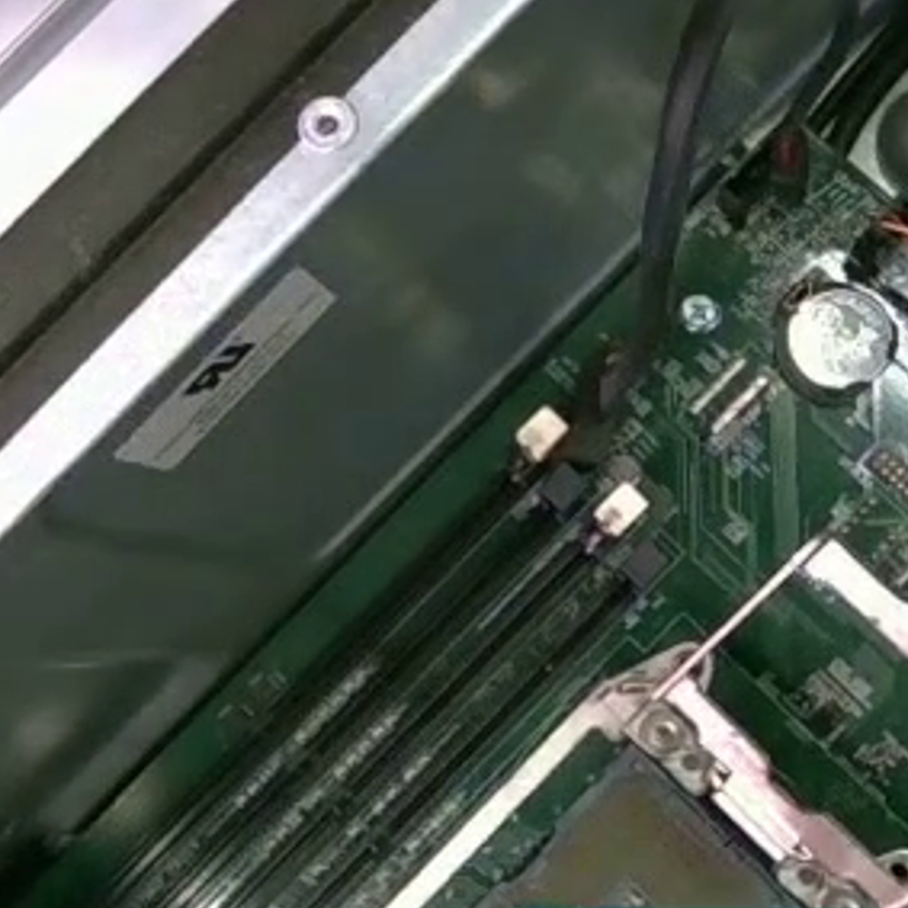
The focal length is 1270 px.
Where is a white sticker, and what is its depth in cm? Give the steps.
Location: (206, 412)
Opposite edges: (142, 463), (316, 279)
Apparent size = √((316 - 142)² + (463 - 279)²) = 253 px
Actual size ≈ 3.0 cm
Distance = focal length × actual size / apparent size = 1270 × 3.0 / 253 = 15.1 cm
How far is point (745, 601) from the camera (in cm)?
24.7
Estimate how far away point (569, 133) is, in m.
0.178
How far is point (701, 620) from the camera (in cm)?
24.7
